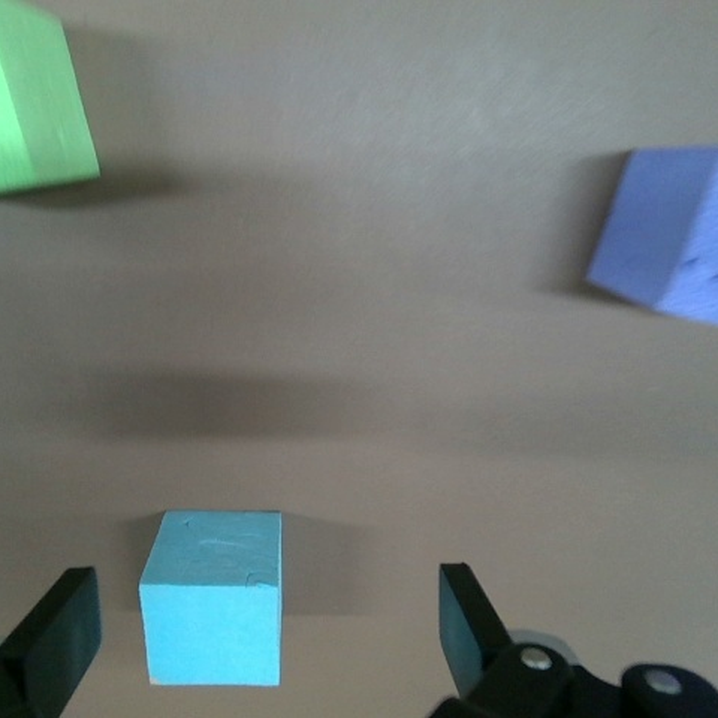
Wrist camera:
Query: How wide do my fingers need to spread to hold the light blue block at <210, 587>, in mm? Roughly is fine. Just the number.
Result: 62
